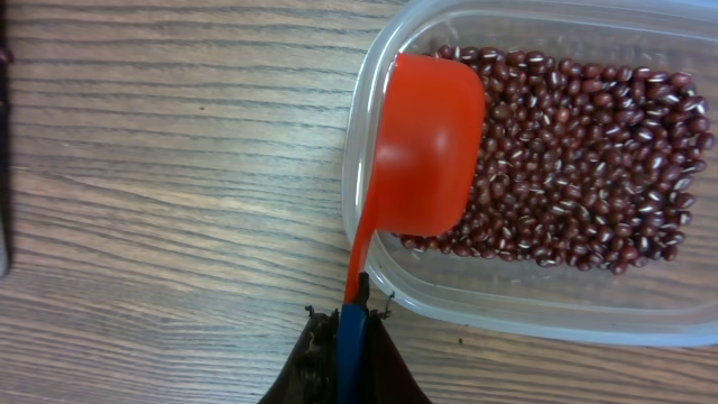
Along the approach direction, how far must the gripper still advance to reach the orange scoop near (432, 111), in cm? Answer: 3.8
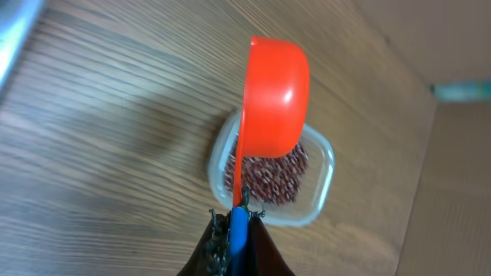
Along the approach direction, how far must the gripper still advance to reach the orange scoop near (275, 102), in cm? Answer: 3.1
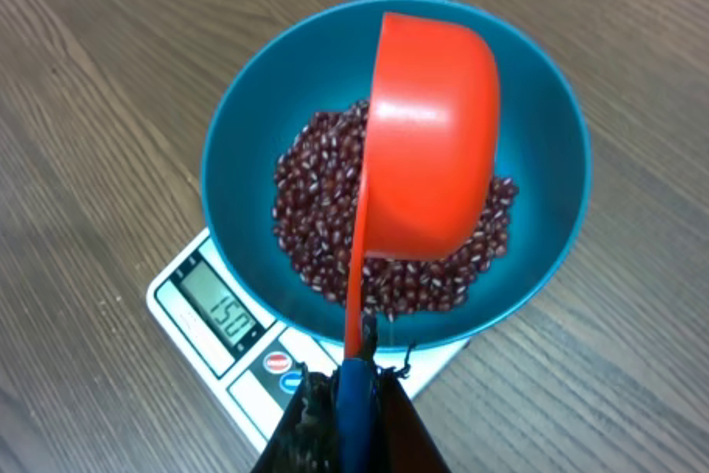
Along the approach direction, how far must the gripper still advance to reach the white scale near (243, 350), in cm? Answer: 15.2
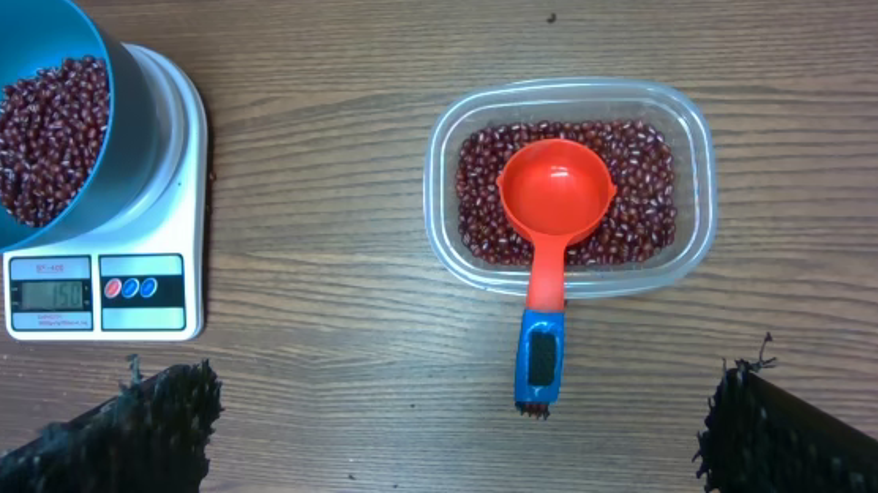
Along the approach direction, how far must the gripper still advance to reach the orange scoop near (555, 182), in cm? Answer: 22.0
